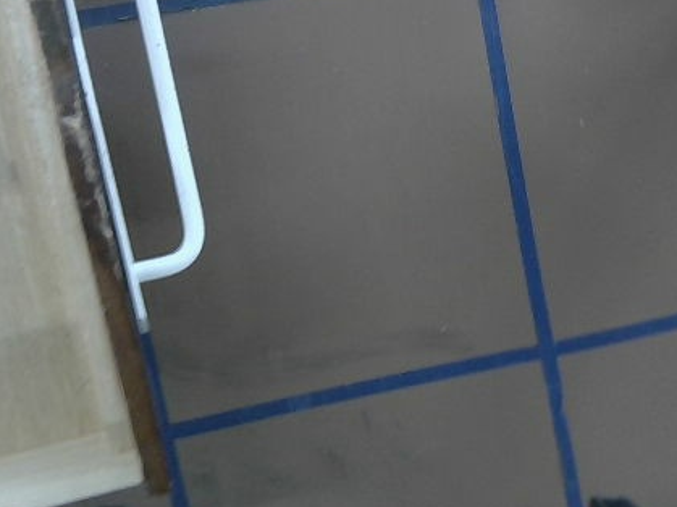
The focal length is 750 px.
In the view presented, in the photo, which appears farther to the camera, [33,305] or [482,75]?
[482,75]

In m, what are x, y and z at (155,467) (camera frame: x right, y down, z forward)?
(-0.066, 0.077, 0.269)

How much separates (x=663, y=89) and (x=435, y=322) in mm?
199

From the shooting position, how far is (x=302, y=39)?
42.9cm

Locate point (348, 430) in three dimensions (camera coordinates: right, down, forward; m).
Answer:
(0.006, 0.107, 0.455)

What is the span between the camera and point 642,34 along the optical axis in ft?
1.50

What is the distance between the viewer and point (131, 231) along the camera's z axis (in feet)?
1.40

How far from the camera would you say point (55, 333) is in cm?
30.5

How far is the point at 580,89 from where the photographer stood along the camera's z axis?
0.46 metres

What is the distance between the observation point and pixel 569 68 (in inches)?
17.83

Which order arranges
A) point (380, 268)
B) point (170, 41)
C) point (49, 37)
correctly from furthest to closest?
point (380, 268) → point (170, 41) → point (49, 37)

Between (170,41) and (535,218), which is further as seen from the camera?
(535,218)

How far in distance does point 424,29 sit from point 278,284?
0.567ft

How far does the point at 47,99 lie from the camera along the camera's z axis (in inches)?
10.43

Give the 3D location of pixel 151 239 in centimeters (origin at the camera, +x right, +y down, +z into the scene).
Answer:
(-10.9, -0.8, 42.8)

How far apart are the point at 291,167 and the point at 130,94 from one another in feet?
0.33

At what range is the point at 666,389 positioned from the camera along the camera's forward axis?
482 mm

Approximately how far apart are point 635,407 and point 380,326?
0.17 meters

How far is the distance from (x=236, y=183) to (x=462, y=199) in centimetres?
13.5

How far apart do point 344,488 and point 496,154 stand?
0.730 ft

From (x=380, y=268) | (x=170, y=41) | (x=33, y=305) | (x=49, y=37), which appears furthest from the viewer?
(x=380, y=268)

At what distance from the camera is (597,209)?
46.4 cm

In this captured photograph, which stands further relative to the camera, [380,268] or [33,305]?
[380,268]
